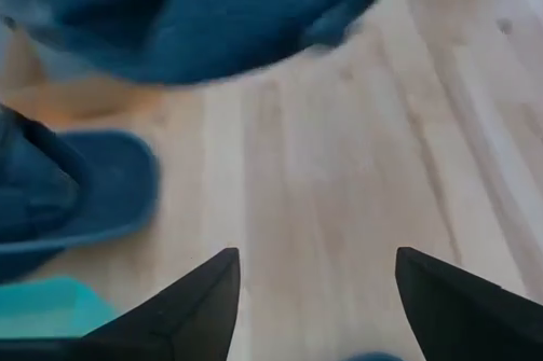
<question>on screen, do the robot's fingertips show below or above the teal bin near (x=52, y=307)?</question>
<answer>above</answer>
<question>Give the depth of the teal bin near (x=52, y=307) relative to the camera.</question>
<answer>roughly 33.2 cm</answer>
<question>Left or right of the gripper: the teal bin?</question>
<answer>left</answer>
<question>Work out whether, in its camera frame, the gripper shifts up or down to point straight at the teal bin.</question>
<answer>down</answer>
